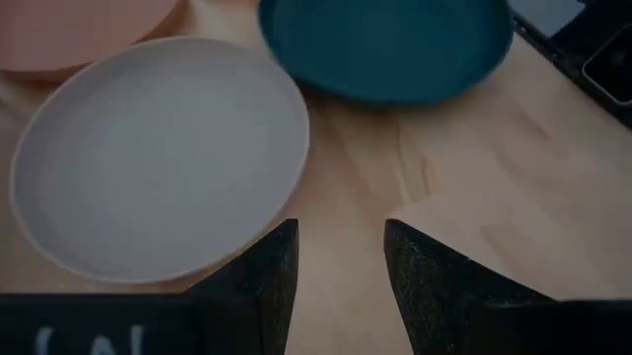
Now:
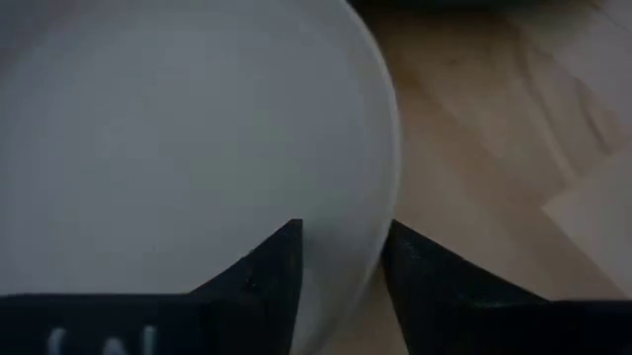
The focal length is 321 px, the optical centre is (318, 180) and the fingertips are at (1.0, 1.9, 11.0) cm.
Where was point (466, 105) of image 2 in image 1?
[360, 156]
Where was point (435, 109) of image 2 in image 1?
[345, 157]
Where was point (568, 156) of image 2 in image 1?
[408, 191]
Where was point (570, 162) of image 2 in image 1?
[408, 194]
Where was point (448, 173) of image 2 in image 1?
[344, 190]
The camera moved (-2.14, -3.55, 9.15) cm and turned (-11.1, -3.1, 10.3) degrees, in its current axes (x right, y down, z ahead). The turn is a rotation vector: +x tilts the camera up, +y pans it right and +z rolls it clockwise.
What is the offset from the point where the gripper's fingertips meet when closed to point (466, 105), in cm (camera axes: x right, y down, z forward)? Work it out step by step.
Same point in image 1: (360, 156)
Lens distortion: small
Without the rotation = (360, 156) rotated by (11.1, 3.1, -10.3) degrees = (369, 82)
Parallax in x = 369 − 466 = -97 px
Pixels from centre = 369 − 318 = 51 px
Depth = (focal length × move right − pixels from centre × move ahead) / parallax = (321 × (-2.14) − 51 × 9.15) / (-97) = (-686.94 − 466.65) / (-97) = -1153.59 / (-97) = 11.9 cm
Right of the camera = (x − centre x) × depth / focal length = (466 − 318) × 11.9 / 321 = 5.5 cm
Down from the camera = (y − centre y) × depth / focal length = (105 − 180) × 11.9 / 321 = -2.8 cm
Offset = (right, down, depth) − fingertips = (5.5, -2.8, 11.9) − (1.0, 1.9, 11.0) = (4.5, -4.7, 0.9) cm
Between the fingers? no
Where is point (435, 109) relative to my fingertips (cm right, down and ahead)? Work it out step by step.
Same point in image 1: (345, 157)
Lens distortion: small
Without the rotation = (345, 157) rotated by (11.1, 3.1, -10.3) degrees = (353, 86)
Parallax in x = 353 − 435 = -82 px
Pixels from centre = 353 − 318 = 35 px
Depth = (focal length × move right − pixels from centre × move ahead) / parallax = (321 × (-2.14) − 35 × 9.15) / (-82) = (-686.94 − 320.25) / (-82) = -1007.19 / (-82) = 12.3 cm
Right of the camera = (x − centre x) × depth / focal length = (435 − 318) × 12.3 / 321 = 4.5 cm
Down from the camera = (y − centre y) × depth / focal length = (109 − 180) × 12.3 / 321 = -2.7 cm
Offset = (right, down, depth) − fingertips = (4.5, -2.7, 12.3) − (1.0, 1.9, 11.0) = (3.5, -4.6, 1.3) cm
Between the fingers? no
